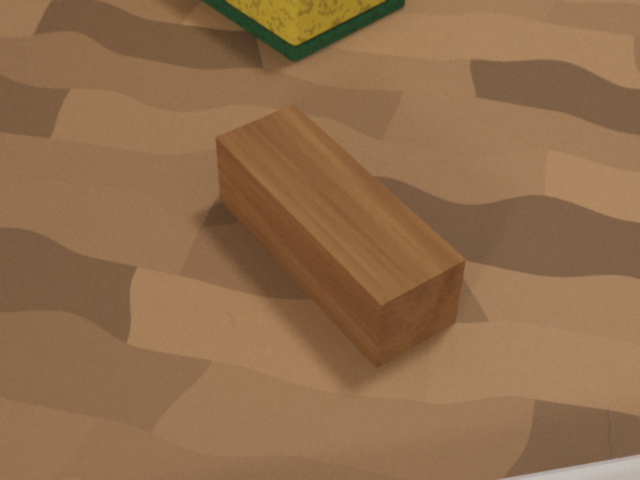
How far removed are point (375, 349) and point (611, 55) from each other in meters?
0.167

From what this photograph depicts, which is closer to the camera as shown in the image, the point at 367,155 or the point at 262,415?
the point at 262,415

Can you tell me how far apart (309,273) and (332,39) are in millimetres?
121

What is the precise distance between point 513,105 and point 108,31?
0.485 feet

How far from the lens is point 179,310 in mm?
280

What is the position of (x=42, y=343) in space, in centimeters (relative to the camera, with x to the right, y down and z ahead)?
(-7.3, 2.7, 27.1)

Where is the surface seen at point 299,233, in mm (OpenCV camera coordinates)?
(-5, -2, 272)

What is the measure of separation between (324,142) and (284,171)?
17 millimetres

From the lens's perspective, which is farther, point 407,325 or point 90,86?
point 90,86

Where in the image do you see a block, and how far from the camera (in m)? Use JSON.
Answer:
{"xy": [339, 234], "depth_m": 0.266}

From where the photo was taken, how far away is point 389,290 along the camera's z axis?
252 millimetres

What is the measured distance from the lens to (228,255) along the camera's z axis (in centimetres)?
29.4

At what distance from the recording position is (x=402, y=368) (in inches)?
10.50

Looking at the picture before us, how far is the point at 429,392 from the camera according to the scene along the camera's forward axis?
0.261 m

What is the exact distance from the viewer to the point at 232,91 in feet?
1.145

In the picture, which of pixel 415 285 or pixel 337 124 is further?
pixel 337 124

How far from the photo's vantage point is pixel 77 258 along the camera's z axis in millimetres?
293

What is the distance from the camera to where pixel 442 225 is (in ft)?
0.999
